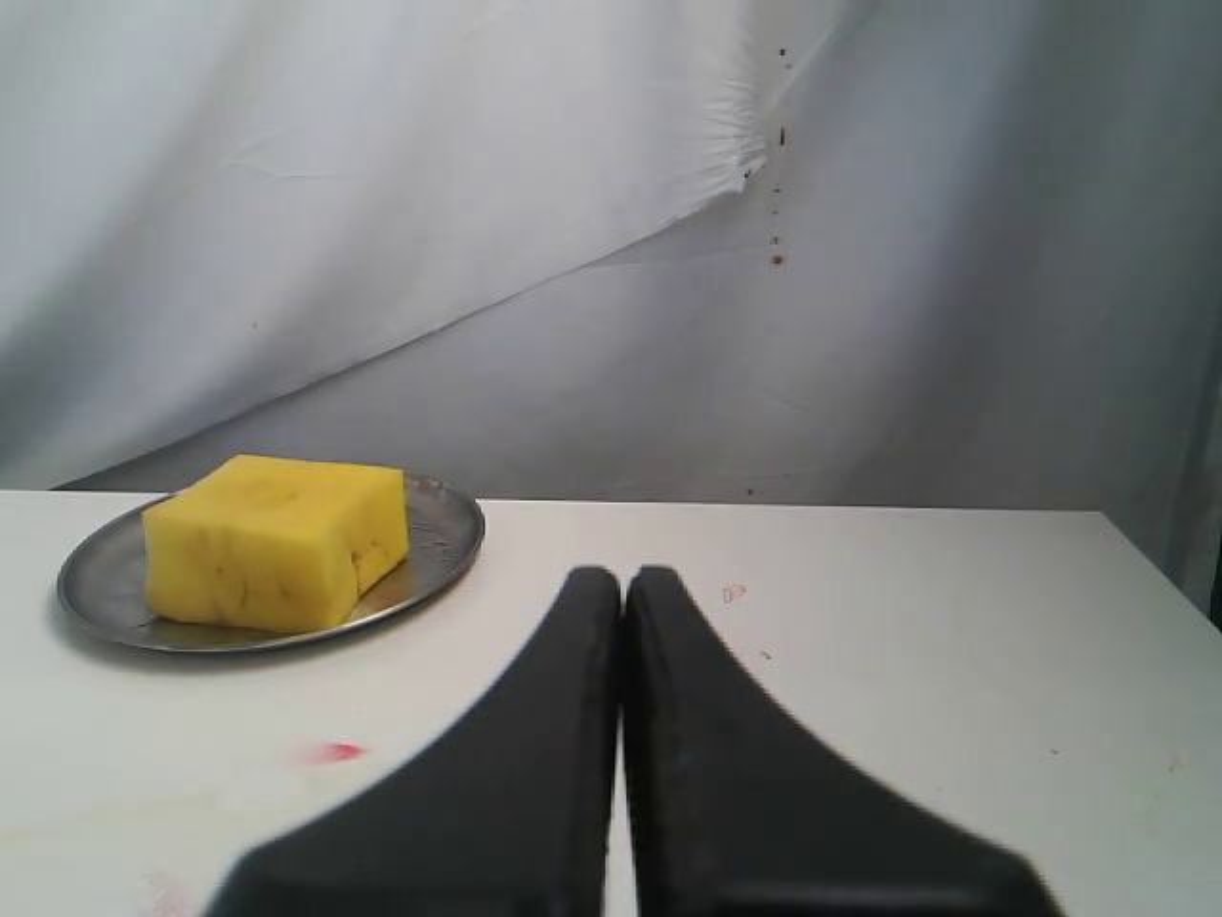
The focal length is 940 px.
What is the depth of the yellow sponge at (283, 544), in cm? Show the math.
Physical size ≈ 15.3 cm
Endpoints: (146, 533), (403, 555)
Size in the image = sqrt((403 - 146)^2 + (555 - 533)^2) = 258 px
Distance = focal length * physical size / size in the image = 940 * 15.3 / 258 = 55.7 cm
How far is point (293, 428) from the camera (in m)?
0.99
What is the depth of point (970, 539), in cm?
66.6
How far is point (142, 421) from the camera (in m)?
0.97
